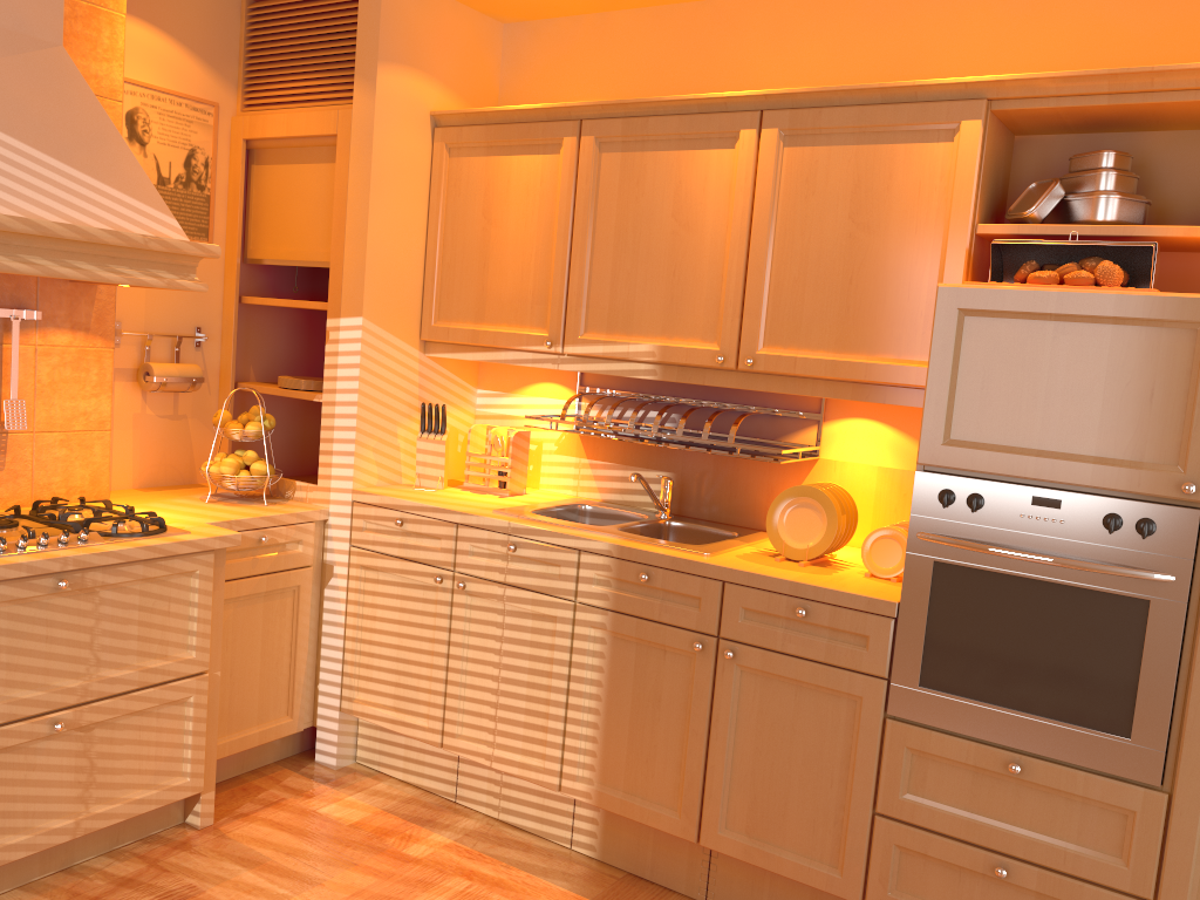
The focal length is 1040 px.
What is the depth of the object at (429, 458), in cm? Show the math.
Endpoints: (432, 434), (430, 489)
True size ≈ 18.8 cm
Size in pixels = √((432 − 430)² + (489 − 434)²) = 55 px
Depth = focal length × true size / size in pixels = 1040 × 18.8 / 55 = 355.5 cm
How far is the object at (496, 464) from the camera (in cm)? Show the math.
Endpoints: (499, 426), (499, 495)
True size ≈ 24.0 cm
Size in pixels = 495 − 426 = 69 px
Depth = focal length × true size / size in pixels = 1040 × 24.0 / 69 = 361.7 cm
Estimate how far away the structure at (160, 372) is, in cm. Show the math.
Endpoints: (115, 340), (204, 340)
True size ≈ 29.9 cm
Size in pixels = 204 − 115 = 89 px
Depth = focal length × true size / size in pixels = 1040 × 29.9 / 89 = 349.4 cm
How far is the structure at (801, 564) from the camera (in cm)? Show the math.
Endpoints: (774, 560), (839, 561)
True size ≈ 17.9 cm
Size in pixels = √((839 − 774)² + (561 − 560)²) = 65 px
Depth = focal length × true size / size in pixels = 1040 × 17.9 / 65 = 286.4 cm
